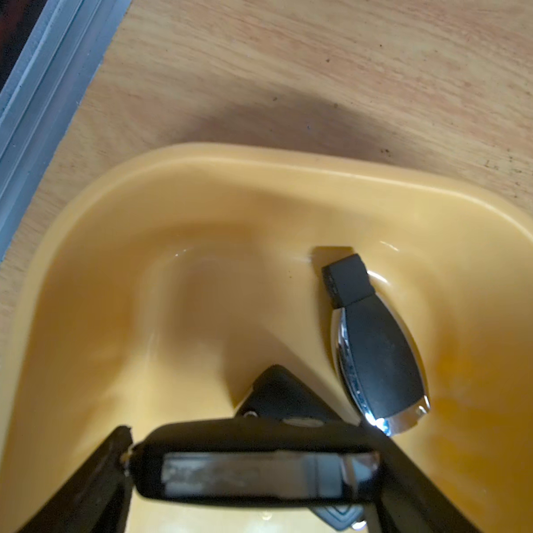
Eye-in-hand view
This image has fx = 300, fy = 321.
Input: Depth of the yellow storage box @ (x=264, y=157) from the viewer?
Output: Roughly 9.8cm
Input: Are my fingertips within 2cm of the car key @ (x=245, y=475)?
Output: No
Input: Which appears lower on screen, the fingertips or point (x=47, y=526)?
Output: Point (x=47, y=526)
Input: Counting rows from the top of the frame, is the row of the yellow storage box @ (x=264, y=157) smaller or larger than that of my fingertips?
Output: Smaller
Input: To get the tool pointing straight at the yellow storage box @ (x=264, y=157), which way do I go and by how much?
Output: 0.8cm to the right and 7.5cm up
